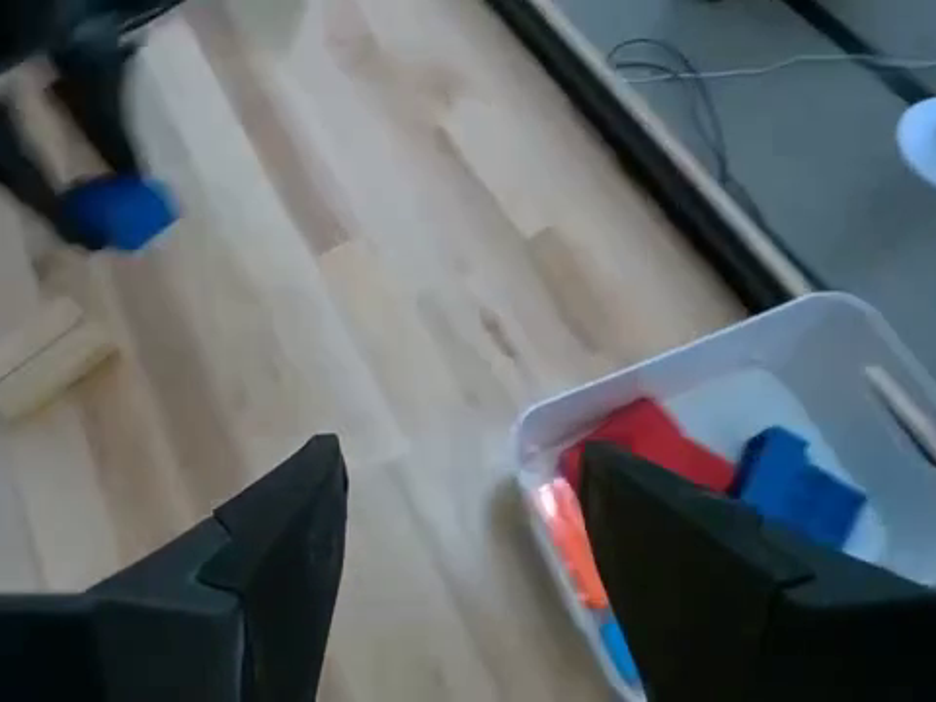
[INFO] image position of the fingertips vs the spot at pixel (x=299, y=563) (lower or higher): higher
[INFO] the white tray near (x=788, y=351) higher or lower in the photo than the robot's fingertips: higher
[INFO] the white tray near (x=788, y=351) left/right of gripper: right
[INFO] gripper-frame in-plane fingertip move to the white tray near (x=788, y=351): right by 20 centimetres and down by 7 centimetres
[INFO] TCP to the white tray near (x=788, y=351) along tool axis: 24 centimetres
